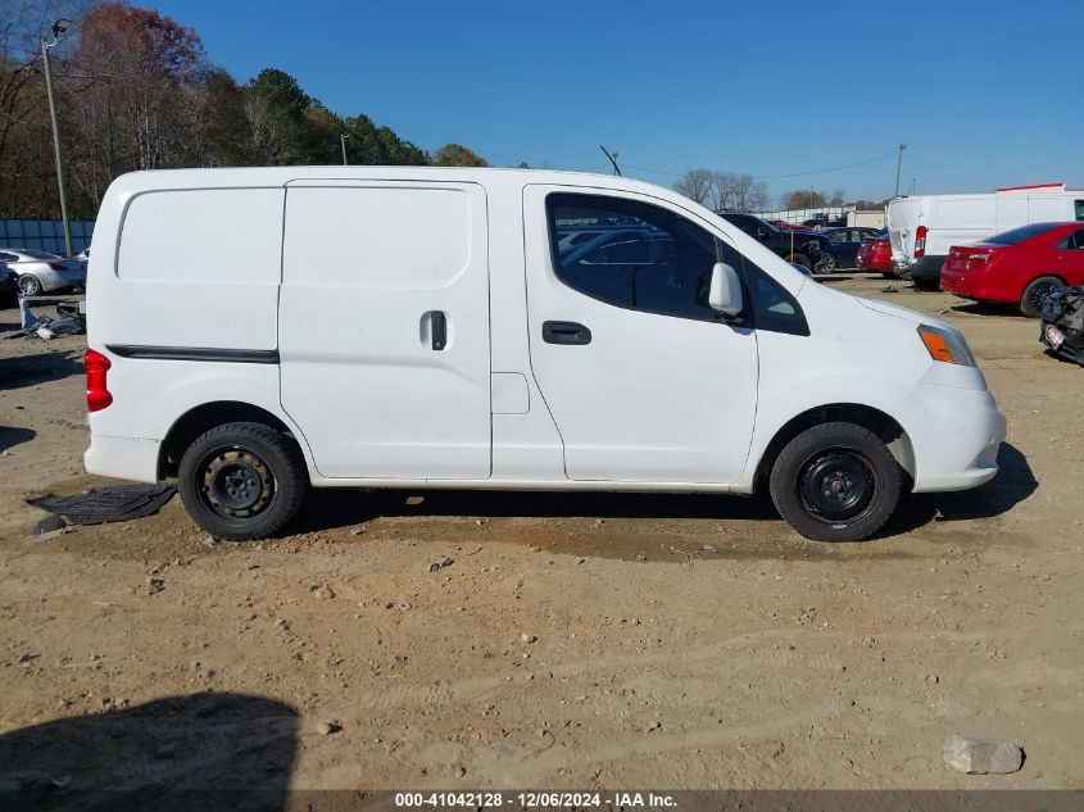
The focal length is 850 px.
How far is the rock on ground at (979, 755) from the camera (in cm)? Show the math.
Opposite edges: (943, 752), (1024, 761)
True size ≈ 28.4 cm
Apparent size = √((1024 - 943)² + (761 - 752)²) = 81 px
Depth = focal length · true size / apparent size = 850 · 28.4 / 81 = 298.0 cm
